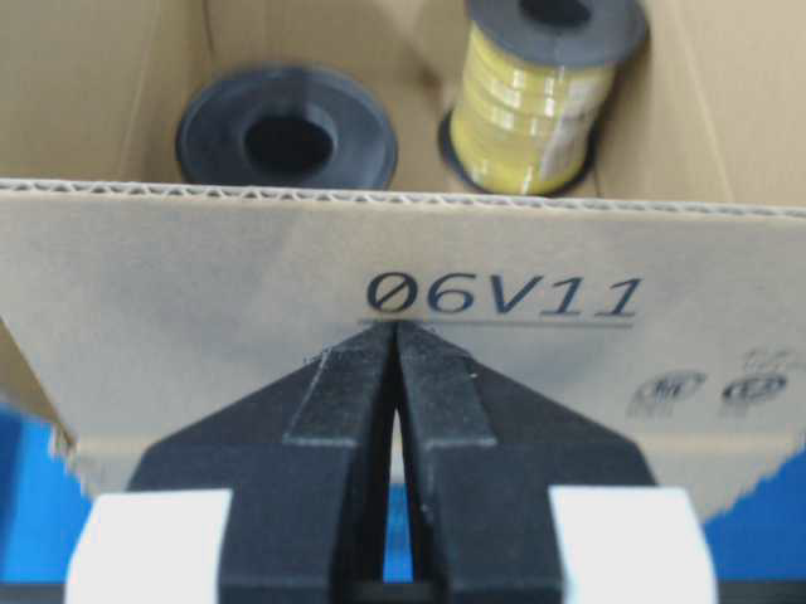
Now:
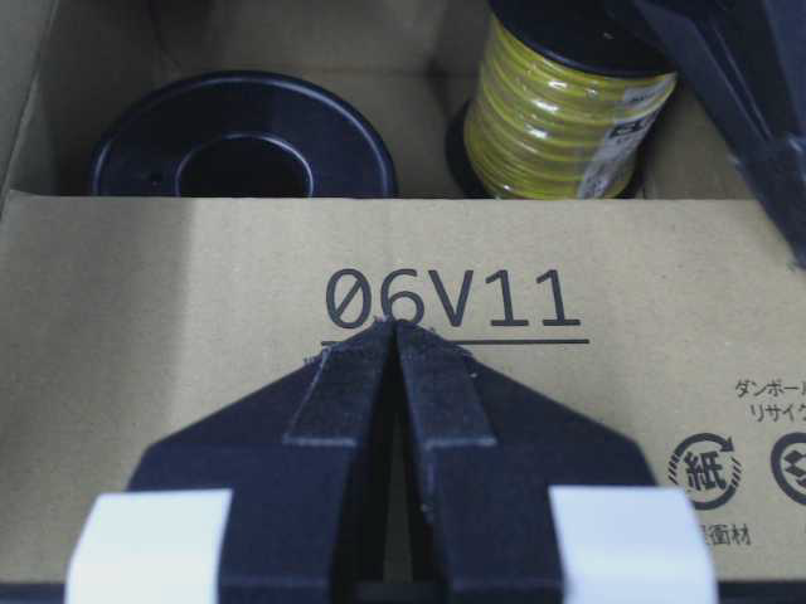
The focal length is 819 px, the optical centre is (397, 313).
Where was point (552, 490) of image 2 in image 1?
on the gripper
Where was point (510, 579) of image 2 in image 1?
on the gripper
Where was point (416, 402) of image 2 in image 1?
on the gripper
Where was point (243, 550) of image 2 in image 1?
on the gripper
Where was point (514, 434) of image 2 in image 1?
on the gripper
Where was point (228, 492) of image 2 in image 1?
on the gripper
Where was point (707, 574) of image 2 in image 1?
on the gripper
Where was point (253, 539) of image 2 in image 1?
on the gripper
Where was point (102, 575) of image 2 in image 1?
on the gripper
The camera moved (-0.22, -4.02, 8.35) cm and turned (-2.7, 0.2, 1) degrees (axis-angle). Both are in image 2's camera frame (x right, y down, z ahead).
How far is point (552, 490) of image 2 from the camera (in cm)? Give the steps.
Match in image 1: it moves with the camera, so can't triangulate
Estimated depth ≈ 8.5 cm
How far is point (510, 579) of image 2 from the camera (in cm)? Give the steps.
Match in image 1: it moves with the camera, so can't triangulate
Estimated depth ≈ 7.7 cm
